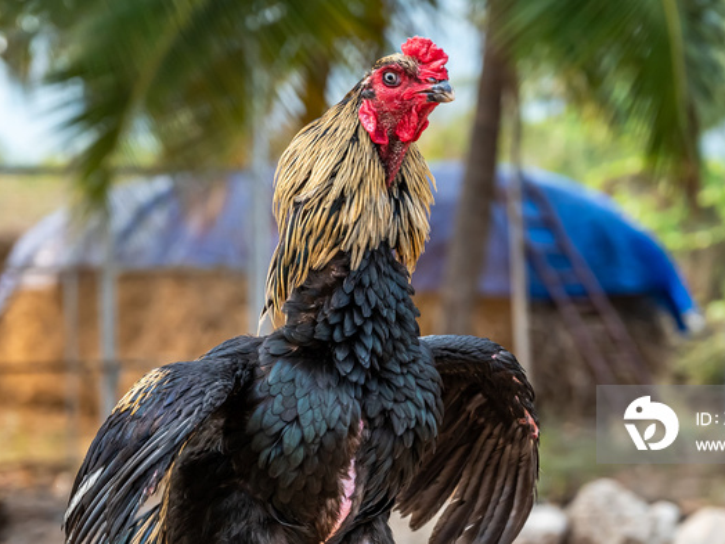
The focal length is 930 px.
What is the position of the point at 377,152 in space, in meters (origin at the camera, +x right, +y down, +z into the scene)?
(0.04, -0.35, 2.71)

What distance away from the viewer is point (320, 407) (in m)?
2.60

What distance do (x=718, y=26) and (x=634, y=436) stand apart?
3.51m

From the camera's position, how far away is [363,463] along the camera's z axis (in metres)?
2.65

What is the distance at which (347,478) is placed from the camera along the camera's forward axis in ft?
8.67

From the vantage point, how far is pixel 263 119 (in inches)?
257

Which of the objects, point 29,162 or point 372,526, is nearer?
point 372,526

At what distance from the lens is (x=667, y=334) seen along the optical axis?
11323 millimetres

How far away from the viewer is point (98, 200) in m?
6.34

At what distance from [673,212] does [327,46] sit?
37.1 ft

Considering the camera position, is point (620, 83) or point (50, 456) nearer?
point (620, 83)

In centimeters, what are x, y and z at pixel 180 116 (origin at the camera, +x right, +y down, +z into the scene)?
(-134, -114, 688)

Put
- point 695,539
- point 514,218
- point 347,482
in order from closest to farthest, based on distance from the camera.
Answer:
1. point 347,482
2. point 695,539
3. point 514,218

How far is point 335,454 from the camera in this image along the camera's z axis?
2.59m

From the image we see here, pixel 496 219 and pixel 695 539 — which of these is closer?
pixel 695 539

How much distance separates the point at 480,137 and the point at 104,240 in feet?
10.8

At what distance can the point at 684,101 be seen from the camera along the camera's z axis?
5.43 m

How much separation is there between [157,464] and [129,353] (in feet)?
28.5

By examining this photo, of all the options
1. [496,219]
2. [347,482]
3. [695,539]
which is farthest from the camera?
[496,219]

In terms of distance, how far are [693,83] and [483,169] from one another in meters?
2.27

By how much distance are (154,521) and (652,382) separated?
849 cm

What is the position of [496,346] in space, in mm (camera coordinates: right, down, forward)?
(458, 256, 3178)

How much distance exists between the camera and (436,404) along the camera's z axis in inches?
110
